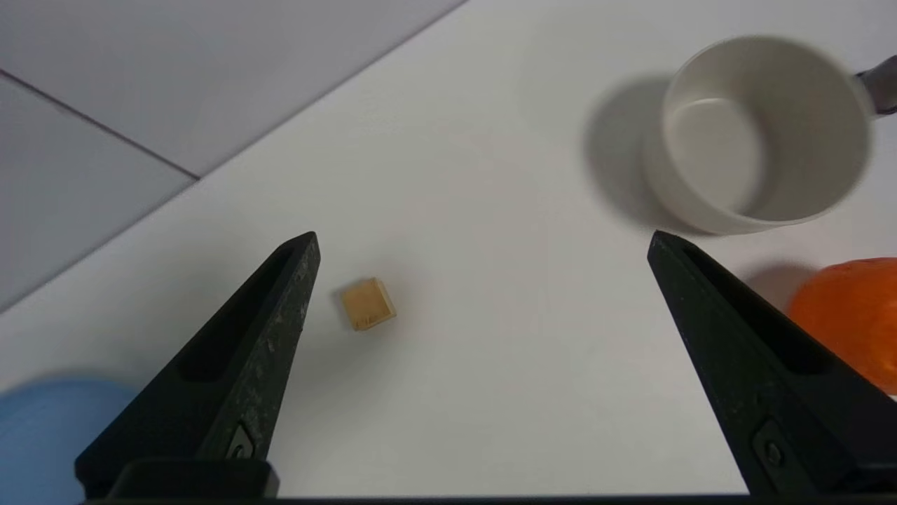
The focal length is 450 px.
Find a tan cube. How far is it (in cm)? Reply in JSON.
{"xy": [366, 302], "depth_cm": 28.1}
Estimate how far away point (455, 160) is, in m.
0.322
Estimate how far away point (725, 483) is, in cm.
27.0
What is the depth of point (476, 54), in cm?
33.6
